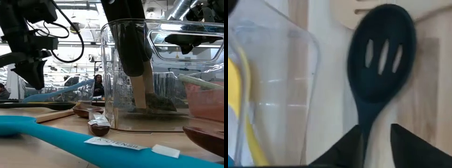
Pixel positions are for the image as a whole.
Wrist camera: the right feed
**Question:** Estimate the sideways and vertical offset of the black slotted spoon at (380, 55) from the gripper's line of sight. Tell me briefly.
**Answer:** I'd say 0.6 cm right and 3.9 cm up.

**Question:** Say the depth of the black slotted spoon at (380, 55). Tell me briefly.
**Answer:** It's about 16.0 cm away.

